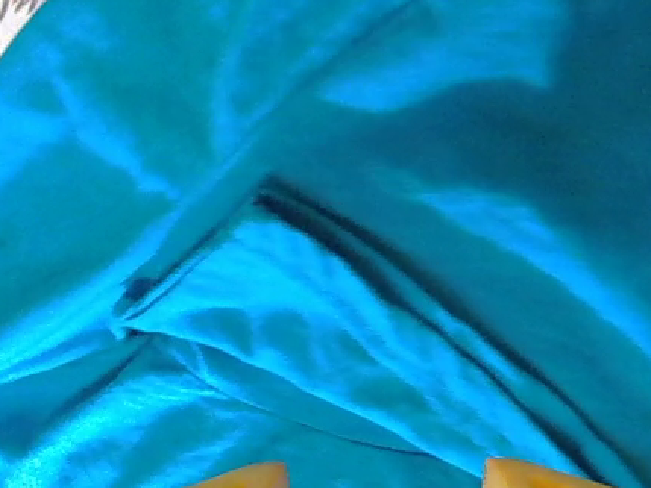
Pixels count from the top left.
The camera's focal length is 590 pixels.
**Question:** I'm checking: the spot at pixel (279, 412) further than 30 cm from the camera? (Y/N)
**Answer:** N

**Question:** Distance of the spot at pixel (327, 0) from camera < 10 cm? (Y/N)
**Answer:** N

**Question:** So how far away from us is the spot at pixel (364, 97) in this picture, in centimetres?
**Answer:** about 15.0 cm

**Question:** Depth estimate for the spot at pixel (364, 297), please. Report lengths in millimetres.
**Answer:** about 163 mm

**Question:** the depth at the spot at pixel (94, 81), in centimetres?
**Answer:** about 20.1 cm

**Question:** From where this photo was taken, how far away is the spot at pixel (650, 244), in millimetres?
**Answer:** about 139 mm

